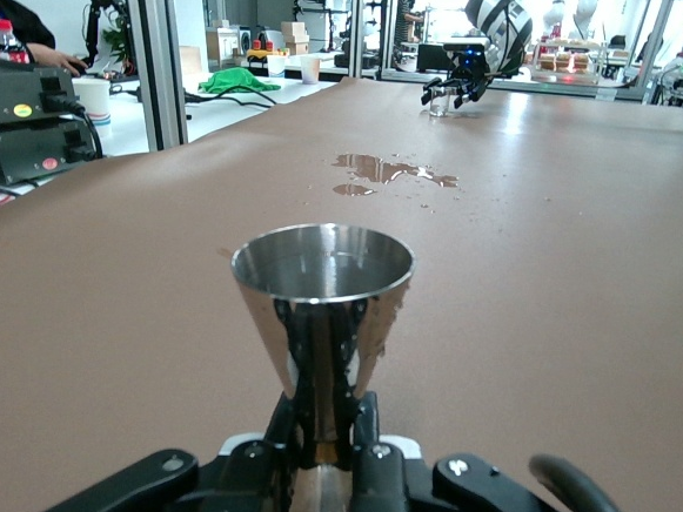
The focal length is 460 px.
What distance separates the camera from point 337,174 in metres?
0.597

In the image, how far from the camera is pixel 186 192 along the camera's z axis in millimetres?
507

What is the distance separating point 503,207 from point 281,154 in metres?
0.332

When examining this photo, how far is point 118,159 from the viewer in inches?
22.17

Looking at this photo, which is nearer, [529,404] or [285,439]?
[285,439]

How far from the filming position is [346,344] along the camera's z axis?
0.107 metres

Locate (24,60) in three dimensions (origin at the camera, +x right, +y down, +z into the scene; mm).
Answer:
(-700, -432, 1028)

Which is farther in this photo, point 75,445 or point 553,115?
point 553,115

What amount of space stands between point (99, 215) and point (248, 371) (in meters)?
0.277

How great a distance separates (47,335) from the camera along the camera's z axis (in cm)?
27.7

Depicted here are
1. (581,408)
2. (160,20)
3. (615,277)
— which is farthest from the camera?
(160,20)

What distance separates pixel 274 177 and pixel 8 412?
1.297ft

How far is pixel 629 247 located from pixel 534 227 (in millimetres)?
89

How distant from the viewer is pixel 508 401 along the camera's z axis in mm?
239

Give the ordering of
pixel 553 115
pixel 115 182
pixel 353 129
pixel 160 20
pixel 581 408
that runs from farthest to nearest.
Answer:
pixel 553 115, pixel 353 129, pixel 160 20, pixel 115 182, pixel 581 408

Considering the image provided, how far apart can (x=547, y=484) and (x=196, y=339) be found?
0.218 metres

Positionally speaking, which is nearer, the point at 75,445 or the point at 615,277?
the point at 75,445

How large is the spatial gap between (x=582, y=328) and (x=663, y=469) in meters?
0.112

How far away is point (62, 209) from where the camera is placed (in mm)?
447

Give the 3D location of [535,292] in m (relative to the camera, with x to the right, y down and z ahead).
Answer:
(0.148, 0.028, 0.342)

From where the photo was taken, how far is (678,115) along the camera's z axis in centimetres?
126.2

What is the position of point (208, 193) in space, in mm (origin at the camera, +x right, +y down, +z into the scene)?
(-146, -69, 508)

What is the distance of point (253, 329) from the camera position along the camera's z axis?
11.39 inches
